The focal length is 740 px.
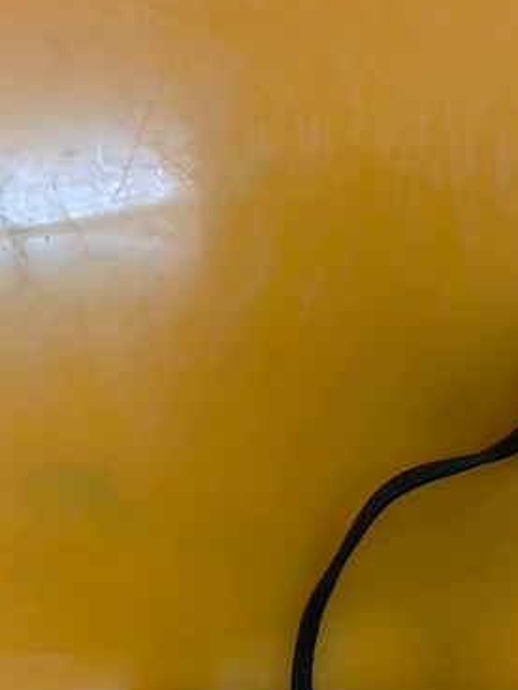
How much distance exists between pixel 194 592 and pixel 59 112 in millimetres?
67

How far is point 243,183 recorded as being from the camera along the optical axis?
0.331 ft

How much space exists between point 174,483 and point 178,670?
0.03 meters

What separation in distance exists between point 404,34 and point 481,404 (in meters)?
0.05

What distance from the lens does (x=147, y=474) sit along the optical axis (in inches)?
4.08

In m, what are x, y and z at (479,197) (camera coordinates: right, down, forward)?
(0.030, -0.020, 0.102)

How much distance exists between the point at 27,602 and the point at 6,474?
0.75 inches

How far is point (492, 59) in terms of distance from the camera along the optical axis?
0.331 ft

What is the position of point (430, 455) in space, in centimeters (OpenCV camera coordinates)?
(2.5, 1.6, 10.5)

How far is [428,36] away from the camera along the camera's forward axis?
0.329 ft

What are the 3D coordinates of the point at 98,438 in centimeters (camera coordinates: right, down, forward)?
(-2.2, 1.3, 10.3)

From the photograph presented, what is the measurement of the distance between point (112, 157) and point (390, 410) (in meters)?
0.05

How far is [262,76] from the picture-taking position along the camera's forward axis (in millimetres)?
100

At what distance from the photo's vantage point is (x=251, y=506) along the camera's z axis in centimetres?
10.4

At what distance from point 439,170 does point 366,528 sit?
0.168 feet

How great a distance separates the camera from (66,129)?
100mm

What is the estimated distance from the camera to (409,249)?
10.2 cm

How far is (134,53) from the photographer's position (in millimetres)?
99
